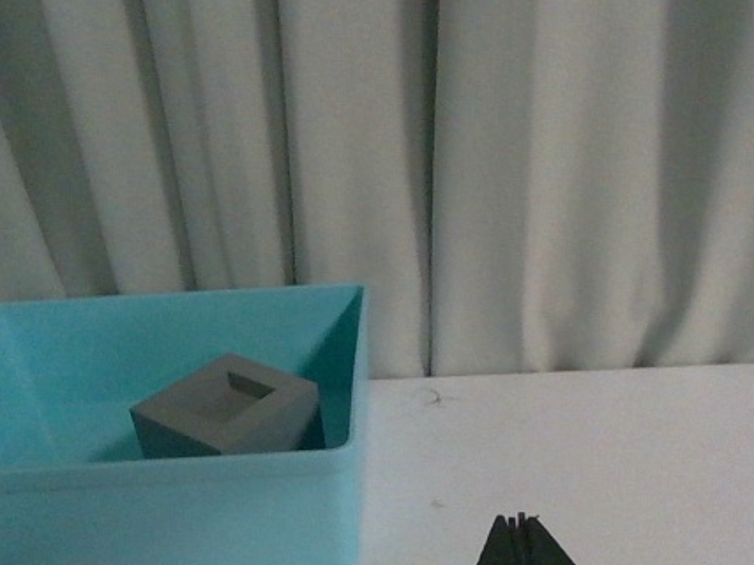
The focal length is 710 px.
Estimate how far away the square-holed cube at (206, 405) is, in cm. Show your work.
True size ~ 12.2 cm
Endpoints: (131, 410), (318, 399)
Size in the image = sqrt((318 - 131)**2 + (410 - 399)**2) = 187 px
Depth = focal length * true size / size in the image = 710 * 12.2 / 187 = 46.3 cm
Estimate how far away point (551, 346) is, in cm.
64.0
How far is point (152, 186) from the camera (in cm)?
54.2
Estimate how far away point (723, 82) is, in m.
0.511
